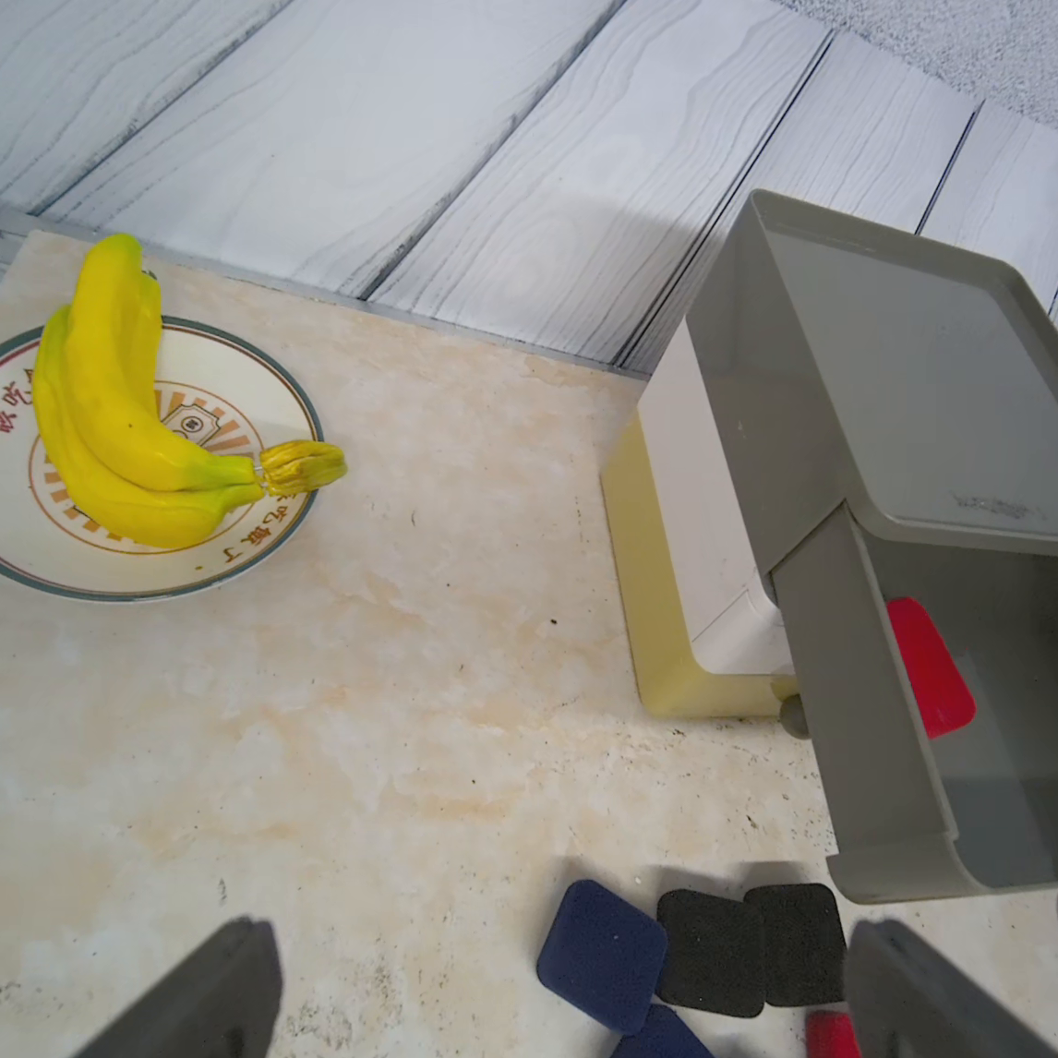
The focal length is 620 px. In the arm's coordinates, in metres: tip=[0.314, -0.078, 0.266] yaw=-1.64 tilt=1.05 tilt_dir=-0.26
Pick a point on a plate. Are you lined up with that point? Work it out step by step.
Plate: at (236, 405)
Spot straight below the gripper: (378, 972)
Offset right in the image ≈ -0.133 m
Offset up in the image ≈ 0.299 m
Image right, in the arm's axes = (cos(yaw), sin(yaw)) = (cos(-1.64), sin(-1.64)) = (-0.069, -0.998)
Image up, in the arm's axes = (-sin(yaw), cos(yaw)) = (0.998, -0.069)
Move = offset right × image right + offset up × image up = -0.133 × (-0.069, -0.998) + 0.299 × (0.998, -0.069) = (0.308, 0.112) m
Goal = tip + move = (0.314, -0.078) + (0.308, 0.112) = (0.622, 0.034) m
Length of the move = √(0.308² + 0.112²) = 0.328 m
Lined up (within 0.02 m)? 0.328 ≥ 0.02, so no
